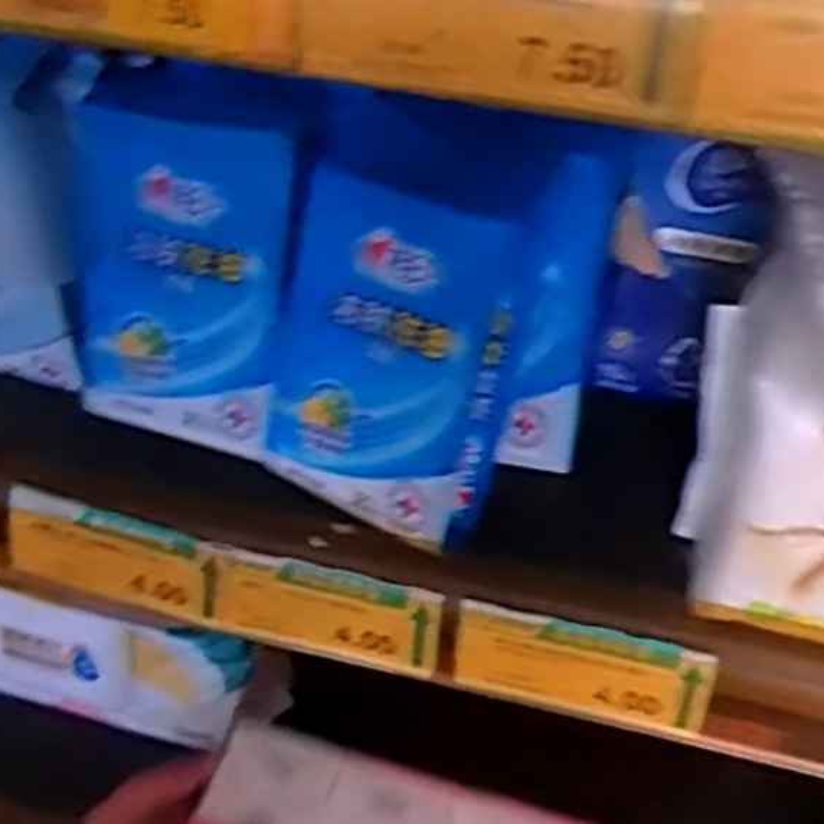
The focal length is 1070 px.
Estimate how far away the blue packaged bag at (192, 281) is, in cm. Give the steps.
Opposite edges: (205, 64), (149, 431)
Real span ≈ 14.2 cm
Apparent span = √((205 - 149)² + (431 - 64)²) = 371 px
Depth = focal length · real span / apparent span = 1070 · 14.2 / 371 = 41.0 cm
